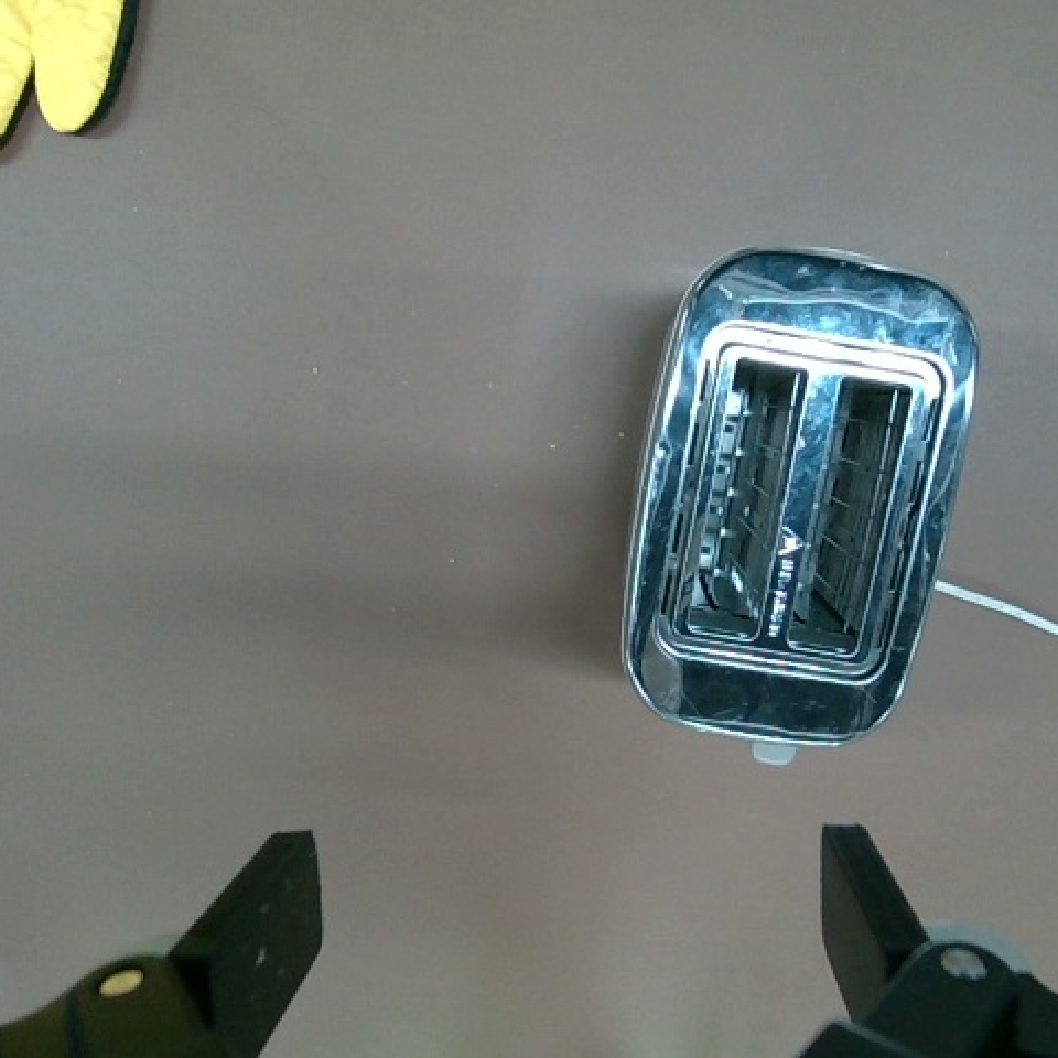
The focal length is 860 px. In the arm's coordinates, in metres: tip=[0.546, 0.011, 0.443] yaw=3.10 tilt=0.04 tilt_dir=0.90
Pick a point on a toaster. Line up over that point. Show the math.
Toaster: at (801, 516)
Where the gripper would land: (620, 522)
Error right in the picture ≈ 0.094 m
Error up in the picture ≈ 0.026 m
Picture right, in the arm's axes = (cos(yaw), sin(yaw)) = (cos(3.10), sin(3.10)) = (-0.999, 0.042)
Picture up, in the arm's axes = (-sin(yaw), cos(yaw)) = (-0.042, -0.999)
Move = error right · picture right + error up · picture up = 0.094 · (-0.999, 0.042) + 0.026 · (-0.042, -0.999) = (-0.095, -0.022) m
Target = tip + move = (0.546, 0.011) + (-0.095, -0.022) = (0.451, -0.011) m
Length of the move = √((-0.095)² + (-0.022)²) = 0.098 m
Lined up already (within 0.02 m)? 0.098 ≥ 0.02, so no
